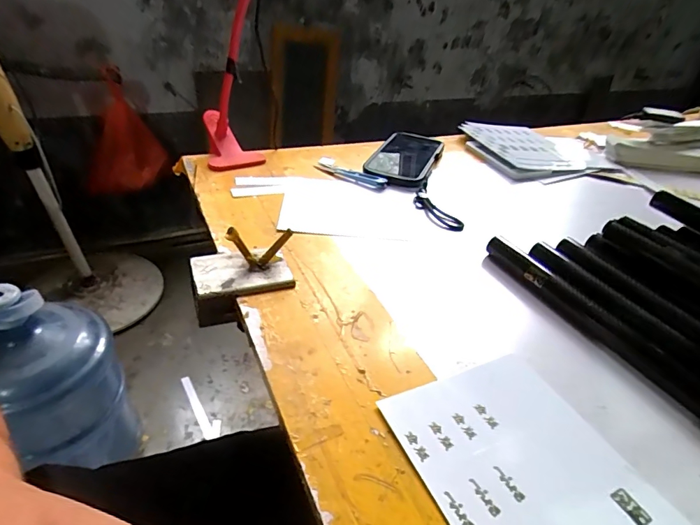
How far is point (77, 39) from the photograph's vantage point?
1155mm

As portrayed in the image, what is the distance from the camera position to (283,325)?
1.112 ft

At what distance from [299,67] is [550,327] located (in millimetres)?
1267

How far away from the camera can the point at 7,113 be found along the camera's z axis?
96.0cm

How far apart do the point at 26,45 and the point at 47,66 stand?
59 millimetres

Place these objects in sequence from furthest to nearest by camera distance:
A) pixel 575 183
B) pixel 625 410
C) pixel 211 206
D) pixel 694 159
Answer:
pixel 694 159 > pixel 575 183 > pixel 211 206 > pixel 625 410

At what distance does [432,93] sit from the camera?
5.811ft

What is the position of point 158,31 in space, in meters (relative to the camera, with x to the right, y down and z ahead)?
(-0.552, -0.669, 1.253)

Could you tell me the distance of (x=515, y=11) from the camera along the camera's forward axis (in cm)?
179.6

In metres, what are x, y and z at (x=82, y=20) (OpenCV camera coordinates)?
(-0.715, -0.647, 1.159)

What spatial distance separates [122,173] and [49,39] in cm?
37.6

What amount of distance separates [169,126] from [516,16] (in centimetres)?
146.6

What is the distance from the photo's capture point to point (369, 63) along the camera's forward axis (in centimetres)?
163.0

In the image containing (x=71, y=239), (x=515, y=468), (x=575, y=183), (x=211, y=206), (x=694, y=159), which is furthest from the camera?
(x=71, y=239)

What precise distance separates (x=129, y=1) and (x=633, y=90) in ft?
7.168

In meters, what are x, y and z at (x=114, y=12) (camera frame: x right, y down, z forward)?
(-0.653, -0.693, 1.199)

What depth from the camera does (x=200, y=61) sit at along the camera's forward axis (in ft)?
4.403

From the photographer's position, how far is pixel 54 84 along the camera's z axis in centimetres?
119.6

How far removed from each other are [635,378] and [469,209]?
1.154 ft

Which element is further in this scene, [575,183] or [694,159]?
[694,159]

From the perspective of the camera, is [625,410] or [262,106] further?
[262,106]

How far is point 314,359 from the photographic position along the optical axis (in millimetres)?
314

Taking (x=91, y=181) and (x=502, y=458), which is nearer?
(x=502, y=458)
